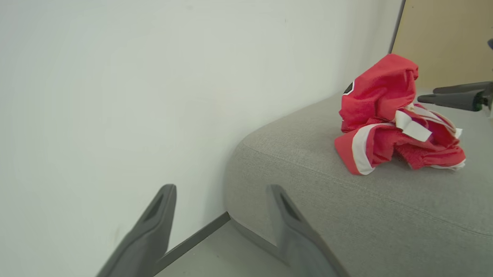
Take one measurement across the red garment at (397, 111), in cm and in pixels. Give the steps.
True size ≈ 17.1 cm
Edges: (394, 54), (400, 155)
Apparent size = sqrt((400 - 394)^2 + (155 - 54)^2) = 101 px
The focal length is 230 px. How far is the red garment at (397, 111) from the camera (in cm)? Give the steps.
Depth = focal length * true size / apparent size = 230 * 17.1 / 101 = 38.9 cm
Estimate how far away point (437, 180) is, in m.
0.361
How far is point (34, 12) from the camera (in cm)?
26.8
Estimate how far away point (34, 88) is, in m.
0.298
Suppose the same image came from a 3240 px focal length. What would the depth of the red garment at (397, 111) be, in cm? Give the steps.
Depth = focal length * true size / apparent size = 3240 * 17.1 / 101 = 548.6 cm
